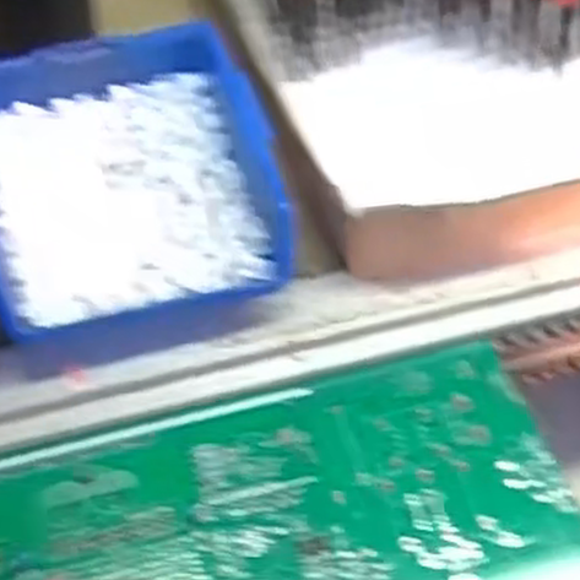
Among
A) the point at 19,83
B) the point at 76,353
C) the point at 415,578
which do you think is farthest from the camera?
the point at 19,83

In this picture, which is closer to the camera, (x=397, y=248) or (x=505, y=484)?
(x=505, y=484)

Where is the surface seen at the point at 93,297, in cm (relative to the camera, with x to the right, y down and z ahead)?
(-7.8, 0.3, 38.0)

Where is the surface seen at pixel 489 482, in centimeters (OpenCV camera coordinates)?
(7.5, 7.2, 36.1)

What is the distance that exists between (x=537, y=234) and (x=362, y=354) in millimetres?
95

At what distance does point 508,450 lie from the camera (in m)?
0.368

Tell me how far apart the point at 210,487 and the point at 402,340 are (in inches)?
4.06

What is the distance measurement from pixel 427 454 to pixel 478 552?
0.140 feet

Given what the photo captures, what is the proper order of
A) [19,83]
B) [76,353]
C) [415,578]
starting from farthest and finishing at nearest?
[19,83], [76,353], [415,578]

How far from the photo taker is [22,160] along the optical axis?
1.380ft

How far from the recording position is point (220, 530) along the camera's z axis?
345 mm

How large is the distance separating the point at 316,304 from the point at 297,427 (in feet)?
0.181

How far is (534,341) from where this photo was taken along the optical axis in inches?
16.17

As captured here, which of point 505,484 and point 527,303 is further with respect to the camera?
point 527,303

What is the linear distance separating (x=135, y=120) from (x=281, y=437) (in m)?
0.159

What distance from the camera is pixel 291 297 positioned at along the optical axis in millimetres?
402

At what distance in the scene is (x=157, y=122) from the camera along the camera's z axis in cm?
43.2

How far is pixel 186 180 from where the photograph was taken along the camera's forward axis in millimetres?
419

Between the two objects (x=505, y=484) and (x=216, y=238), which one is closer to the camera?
(x=505, y=484)

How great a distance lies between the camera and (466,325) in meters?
0.405

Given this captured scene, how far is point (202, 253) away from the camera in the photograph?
0.396m

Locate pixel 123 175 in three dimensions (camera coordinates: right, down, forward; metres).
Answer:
(-0.073, -0.049, 0.422)

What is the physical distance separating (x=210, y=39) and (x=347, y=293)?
12.6 cm
